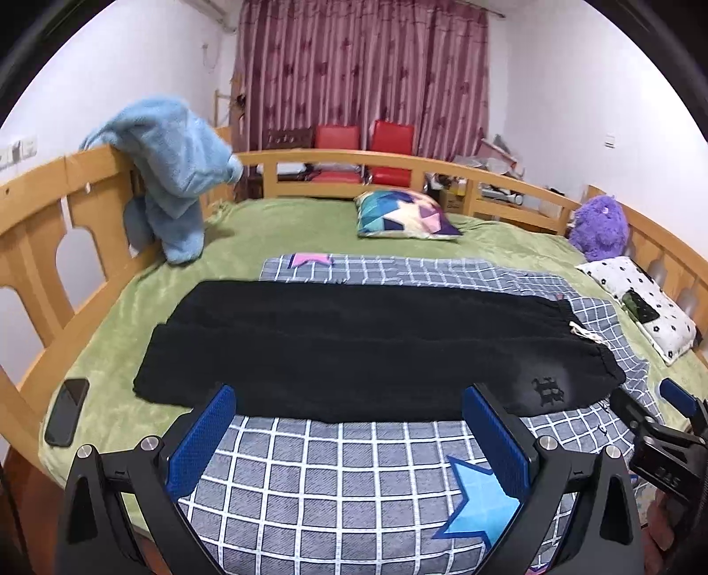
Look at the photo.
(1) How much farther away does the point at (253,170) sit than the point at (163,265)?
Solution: The point at (253,170) is 1152mm farther back.
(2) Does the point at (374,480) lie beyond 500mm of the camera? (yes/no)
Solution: No.
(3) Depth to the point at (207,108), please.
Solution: Maybe 1417mm.
